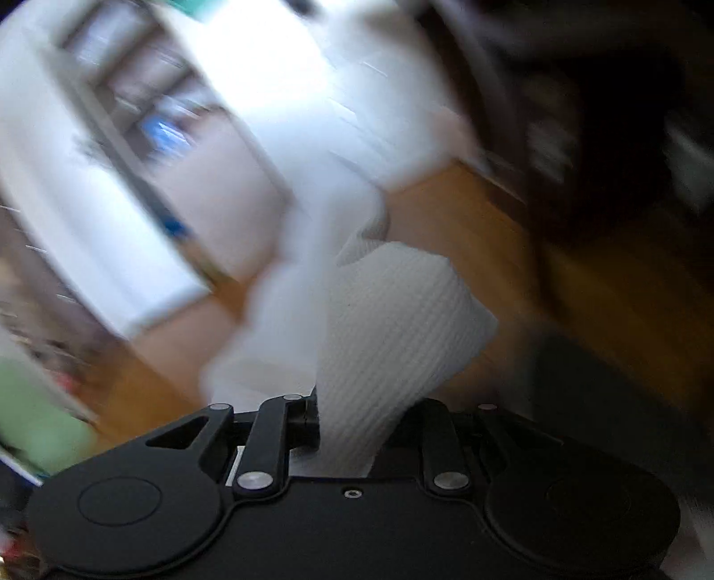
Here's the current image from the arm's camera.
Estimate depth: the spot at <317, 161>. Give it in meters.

That's 1.203 m.

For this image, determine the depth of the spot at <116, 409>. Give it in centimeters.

Roughly 116.4 cm from the viewpoint.

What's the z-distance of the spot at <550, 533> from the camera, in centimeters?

Its depth is about 4.0 cm.

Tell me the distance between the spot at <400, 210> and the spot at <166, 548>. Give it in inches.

It comes to 43.2 in.

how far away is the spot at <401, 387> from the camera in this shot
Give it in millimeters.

Approximately 95 mm.

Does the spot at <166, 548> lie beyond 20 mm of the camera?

yep

